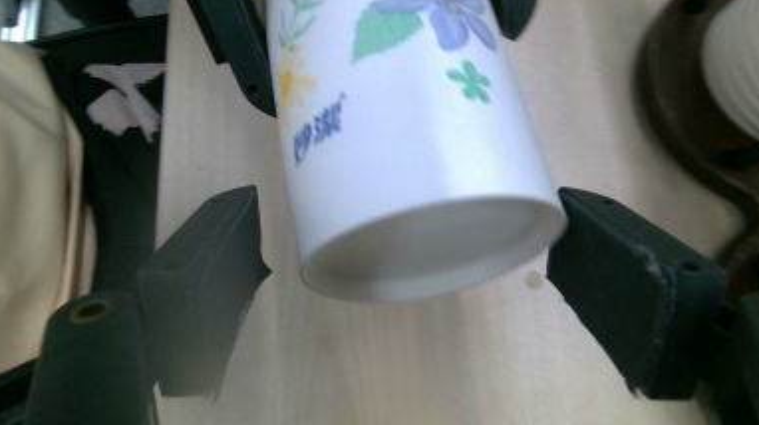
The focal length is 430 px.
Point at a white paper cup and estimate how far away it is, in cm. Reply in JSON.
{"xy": [428, 205], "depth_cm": 7.0}
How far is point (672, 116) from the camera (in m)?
0.161
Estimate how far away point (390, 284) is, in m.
0.101
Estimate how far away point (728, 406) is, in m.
0.063
